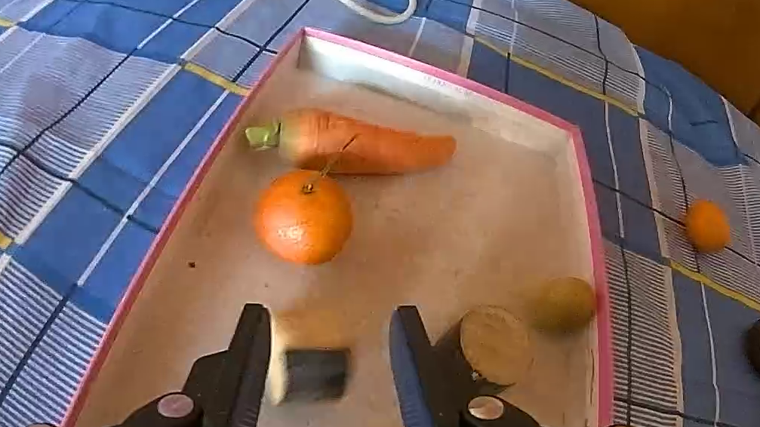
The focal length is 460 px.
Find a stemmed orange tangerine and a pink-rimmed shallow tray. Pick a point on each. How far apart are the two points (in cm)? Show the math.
Stemmed orange tangerine: pixel (303, 218), depth ≈ 17.8 cm
Pink-rimmed shallow tray: pixel (508, 205), depth ≈ 24.2 cm
Difference in the image plane ≈ 10.9 cm
Depth difference = 24.2 − 17.8 = 6.4 cm
Straight-line distance = √(difference in the image plane² + depth difference²) = √(10.9² + 6.4²) = 12.6 cm
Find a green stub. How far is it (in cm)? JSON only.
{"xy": [263, 137], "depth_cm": 21.0}
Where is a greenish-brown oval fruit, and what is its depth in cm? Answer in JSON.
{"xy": [560, 305], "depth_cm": 18.3}
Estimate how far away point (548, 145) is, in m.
0.268
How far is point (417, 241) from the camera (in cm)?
21.6
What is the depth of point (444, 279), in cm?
20.5
